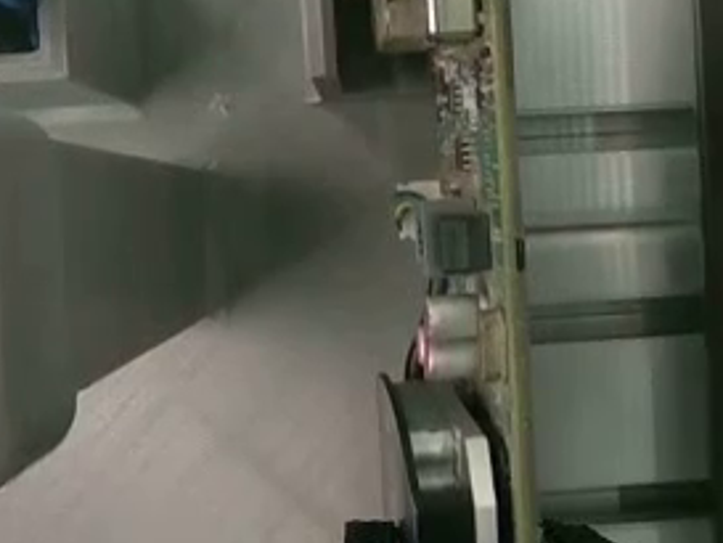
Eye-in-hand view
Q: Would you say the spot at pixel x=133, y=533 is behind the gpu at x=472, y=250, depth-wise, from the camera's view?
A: Yes
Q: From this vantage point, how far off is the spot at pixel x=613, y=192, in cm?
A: It's roughly 21.4 cm from the lens.
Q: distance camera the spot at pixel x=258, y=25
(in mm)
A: Roughly 210 mm.
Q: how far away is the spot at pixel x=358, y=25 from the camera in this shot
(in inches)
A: It's about 7.1 in away.
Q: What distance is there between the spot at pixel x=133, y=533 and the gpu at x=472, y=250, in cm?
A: Just about 11.4 cm.
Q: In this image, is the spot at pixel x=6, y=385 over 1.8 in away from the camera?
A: Yes
